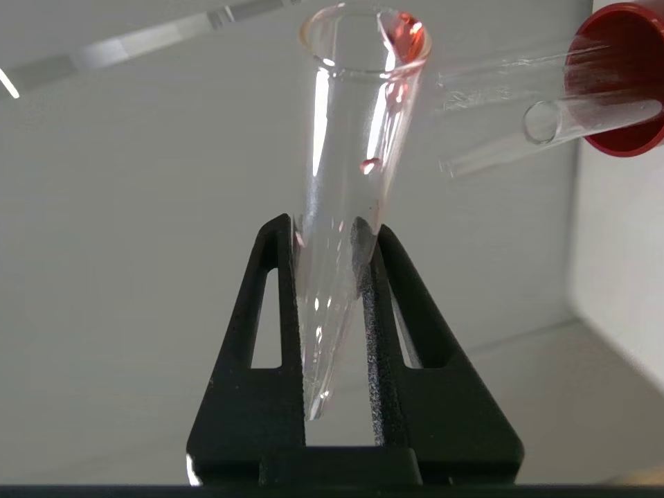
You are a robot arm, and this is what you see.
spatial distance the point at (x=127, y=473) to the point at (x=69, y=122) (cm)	44.3
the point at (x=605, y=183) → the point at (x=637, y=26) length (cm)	18.6
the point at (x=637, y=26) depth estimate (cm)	26.8
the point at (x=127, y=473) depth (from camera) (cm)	54.3
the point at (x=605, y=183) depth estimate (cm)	42.6
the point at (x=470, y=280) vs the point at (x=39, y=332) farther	point at (x=470, y=280)
